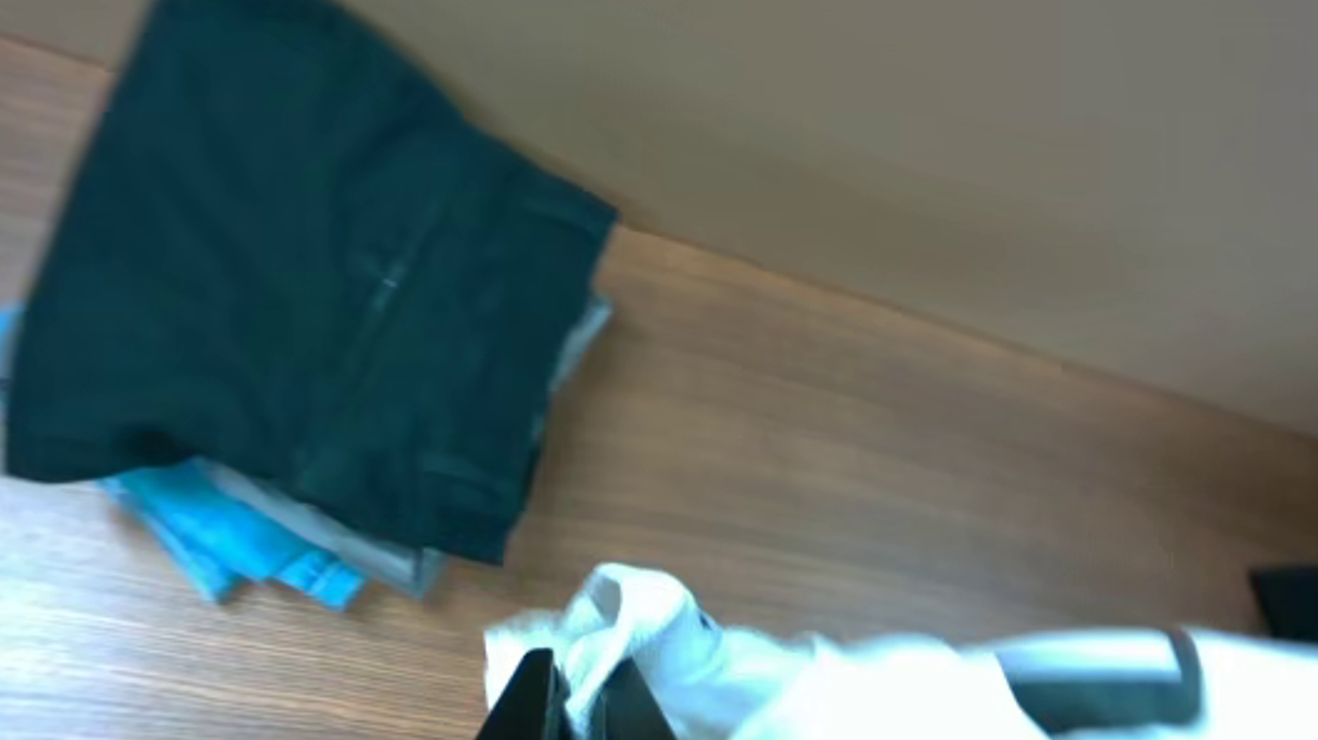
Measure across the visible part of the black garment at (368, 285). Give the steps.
Physical size ≈ 24.5 cm
Edges: (70, 192), (560, 345)
Size in the image = sqrt((560 - 70)^2 + (345 - 192)^2) = 513 px
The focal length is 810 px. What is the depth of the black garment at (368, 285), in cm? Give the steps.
Distance from the camera = focal length * physical size / size in the image = 810 * 24.5 / 513 = 38.7 cm
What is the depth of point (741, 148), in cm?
51.8
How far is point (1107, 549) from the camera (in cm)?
67.0
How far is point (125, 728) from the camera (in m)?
0.41
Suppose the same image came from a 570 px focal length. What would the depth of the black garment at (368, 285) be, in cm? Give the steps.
Distance from the camera = focal length * physical size / size in the image = 570 * 24.5 / 513 = 27.2 cm
